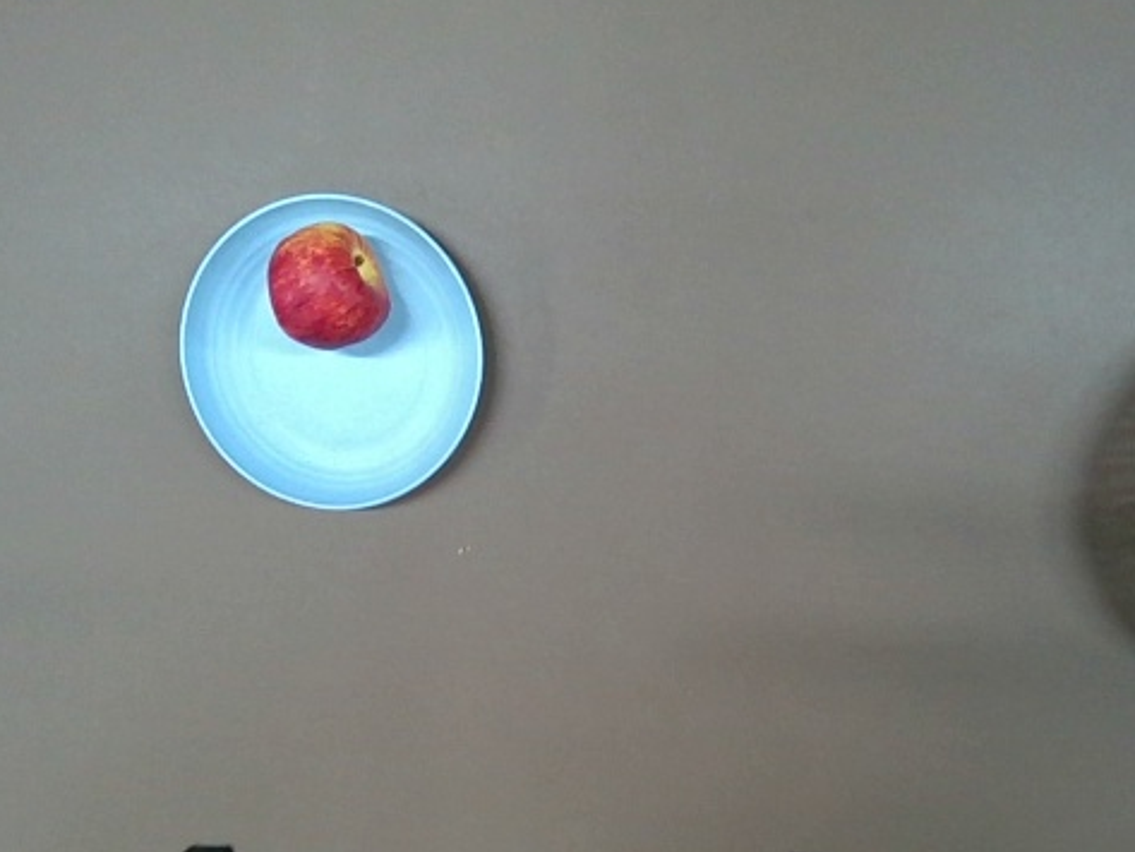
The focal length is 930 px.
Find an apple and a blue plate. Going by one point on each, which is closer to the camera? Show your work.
Apple: pixel (332, 303), depth ~ 51.5 cm
Blue plate: pixel (353, 426), depth ~ 62.3 cm
Depths: 51.5 < 62.3
Closer to the camera: apple
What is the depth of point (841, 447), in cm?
61.3
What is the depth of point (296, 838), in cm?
70.2
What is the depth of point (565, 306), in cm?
60.5
